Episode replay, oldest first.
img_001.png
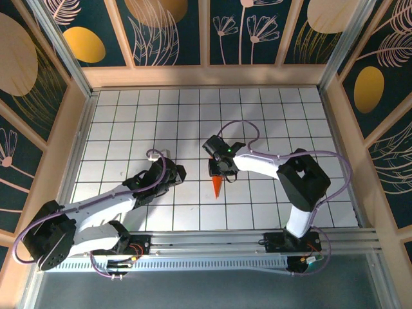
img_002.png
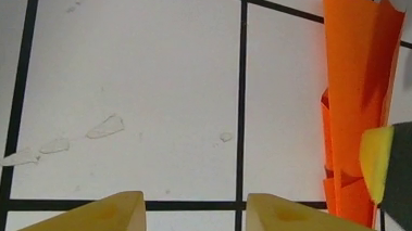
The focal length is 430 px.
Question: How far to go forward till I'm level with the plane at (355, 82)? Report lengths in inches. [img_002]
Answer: 5.5 inches

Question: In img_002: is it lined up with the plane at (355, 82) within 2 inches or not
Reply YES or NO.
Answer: NO

